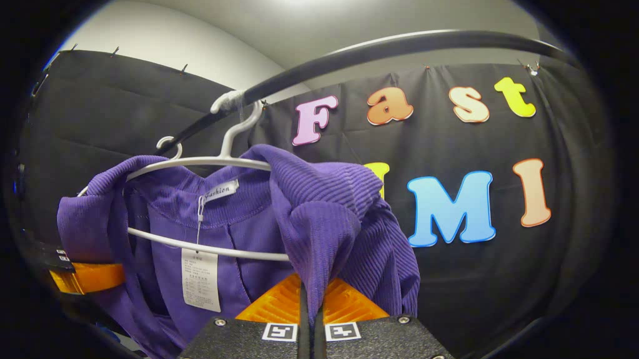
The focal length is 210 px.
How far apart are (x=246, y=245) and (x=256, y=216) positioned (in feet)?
0.116

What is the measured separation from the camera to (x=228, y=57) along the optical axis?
5.337 feet

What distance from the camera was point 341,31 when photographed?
65.58 inches

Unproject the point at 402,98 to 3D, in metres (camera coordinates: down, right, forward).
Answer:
(-0.448, 0.412, 0.846)

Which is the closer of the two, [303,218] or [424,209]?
[303,218]

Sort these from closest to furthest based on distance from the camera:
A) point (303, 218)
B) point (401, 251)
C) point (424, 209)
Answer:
point (303, 218)
point (401, 251)
point (424, 209)

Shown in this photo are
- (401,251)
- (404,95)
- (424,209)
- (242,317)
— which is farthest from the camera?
(404,95)

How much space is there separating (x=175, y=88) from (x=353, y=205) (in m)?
1.336

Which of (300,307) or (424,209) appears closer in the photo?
(300,307)

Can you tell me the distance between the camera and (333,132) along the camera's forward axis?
97.6 centimetres

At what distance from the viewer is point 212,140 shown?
1.063 meters

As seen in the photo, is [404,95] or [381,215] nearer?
[381,215]

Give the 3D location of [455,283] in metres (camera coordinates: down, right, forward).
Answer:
(0.420, 0.490, 0.490)

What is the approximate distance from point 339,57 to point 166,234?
0.260 meters

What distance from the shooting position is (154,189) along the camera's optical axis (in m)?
0.173

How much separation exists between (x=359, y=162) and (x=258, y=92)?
715 mm

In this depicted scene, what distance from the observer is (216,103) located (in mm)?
189

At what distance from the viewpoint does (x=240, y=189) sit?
0.190 m

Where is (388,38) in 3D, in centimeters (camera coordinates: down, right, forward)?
(-11.5, 5.1, 10.3)

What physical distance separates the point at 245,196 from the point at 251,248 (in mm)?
59

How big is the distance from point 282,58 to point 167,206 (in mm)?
2785

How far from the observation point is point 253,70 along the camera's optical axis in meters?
1.988

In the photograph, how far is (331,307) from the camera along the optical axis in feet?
0.286
